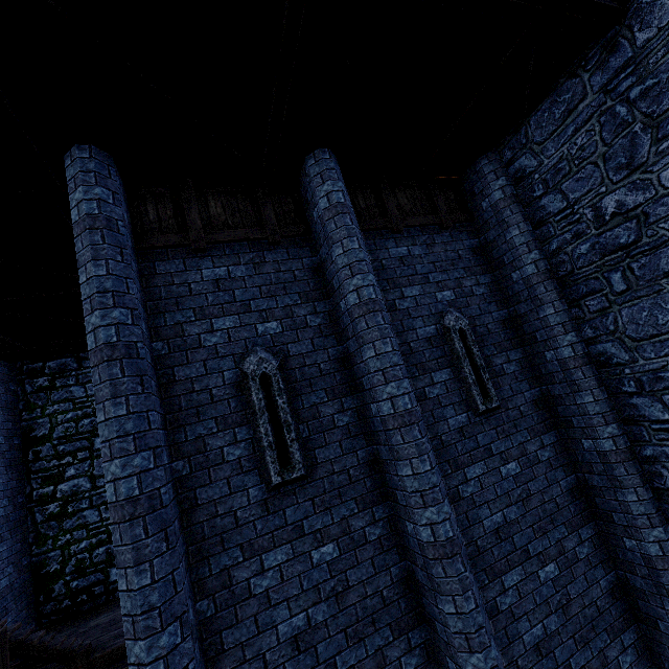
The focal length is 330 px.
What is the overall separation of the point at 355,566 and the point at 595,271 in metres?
5.47

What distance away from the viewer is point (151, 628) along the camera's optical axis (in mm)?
2852

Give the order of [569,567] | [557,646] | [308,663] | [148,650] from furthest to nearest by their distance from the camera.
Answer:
[569,567]
[557,646]
[308,663]
[148,650]

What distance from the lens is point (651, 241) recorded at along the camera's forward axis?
4.45 m

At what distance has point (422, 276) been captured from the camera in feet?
19.4

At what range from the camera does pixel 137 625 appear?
112 inches

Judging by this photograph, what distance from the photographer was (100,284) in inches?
138

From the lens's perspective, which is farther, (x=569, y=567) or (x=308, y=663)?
(x=569, y=567)

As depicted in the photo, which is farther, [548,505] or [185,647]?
[548,505]

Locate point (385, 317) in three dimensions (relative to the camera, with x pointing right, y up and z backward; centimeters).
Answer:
(68, 23, -448)

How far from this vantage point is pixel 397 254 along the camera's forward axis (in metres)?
5.87

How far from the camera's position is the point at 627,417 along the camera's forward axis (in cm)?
509

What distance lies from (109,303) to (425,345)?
14.4 feet

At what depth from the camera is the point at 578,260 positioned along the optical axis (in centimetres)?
532

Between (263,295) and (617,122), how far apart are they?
5.40 meters

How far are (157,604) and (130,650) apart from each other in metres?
0.42

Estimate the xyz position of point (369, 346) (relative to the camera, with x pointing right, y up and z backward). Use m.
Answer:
(0.46, -0.16, -4.38)

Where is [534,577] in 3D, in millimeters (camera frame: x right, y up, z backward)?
(2931, -3559, -4898)

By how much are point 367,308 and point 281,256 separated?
5.57 feet

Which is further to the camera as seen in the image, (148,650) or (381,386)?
(381,386)

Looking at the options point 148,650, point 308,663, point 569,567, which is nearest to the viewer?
point 148,650

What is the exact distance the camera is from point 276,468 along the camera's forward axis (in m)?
4.18

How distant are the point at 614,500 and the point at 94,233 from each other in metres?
8.00
